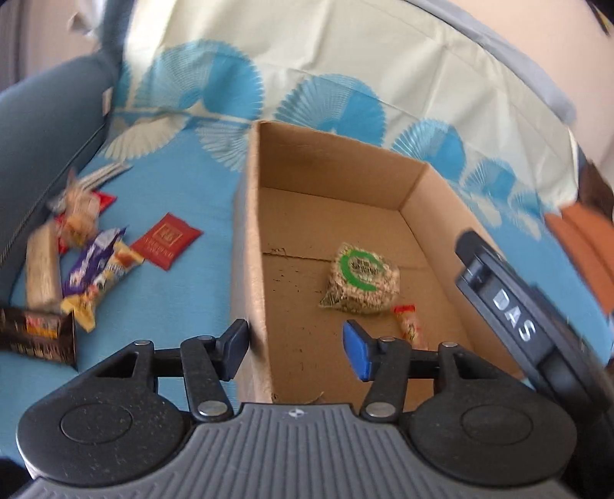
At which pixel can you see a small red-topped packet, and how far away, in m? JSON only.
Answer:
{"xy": [409, 324], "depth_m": 0.284}

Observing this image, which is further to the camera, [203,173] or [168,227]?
[203,173]

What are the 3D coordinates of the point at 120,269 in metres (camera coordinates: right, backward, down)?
(-0.181, -0.251, 0.013)

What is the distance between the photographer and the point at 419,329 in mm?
286

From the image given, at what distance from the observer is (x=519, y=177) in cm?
76.0

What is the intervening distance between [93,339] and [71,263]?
4.15 inches

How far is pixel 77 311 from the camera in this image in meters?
0.196

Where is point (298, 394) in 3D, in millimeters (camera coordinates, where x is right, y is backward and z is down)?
(0, -222, 117)

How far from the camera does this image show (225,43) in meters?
0.431

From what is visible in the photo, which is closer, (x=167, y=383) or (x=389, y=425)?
(x=389, y=425)

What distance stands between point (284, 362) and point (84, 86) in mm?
532

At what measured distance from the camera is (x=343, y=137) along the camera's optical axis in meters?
0.356

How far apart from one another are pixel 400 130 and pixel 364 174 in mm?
323

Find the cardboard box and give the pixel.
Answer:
(246,230)

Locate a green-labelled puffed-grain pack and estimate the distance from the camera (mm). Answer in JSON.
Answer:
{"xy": [361, 278], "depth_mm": 291}

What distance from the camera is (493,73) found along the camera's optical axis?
1.795 feet

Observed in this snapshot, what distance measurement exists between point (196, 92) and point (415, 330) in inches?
21.03

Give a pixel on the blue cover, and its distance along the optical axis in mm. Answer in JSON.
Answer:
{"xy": [184, 199], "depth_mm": 379}

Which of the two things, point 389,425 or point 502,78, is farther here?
point 502,78

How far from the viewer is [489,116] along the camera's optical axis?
624mm

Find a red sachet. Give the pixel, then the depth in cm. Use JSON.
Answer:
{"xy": [167, 241], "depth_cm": 31.3}

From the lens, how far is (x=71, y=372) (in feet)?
0.589
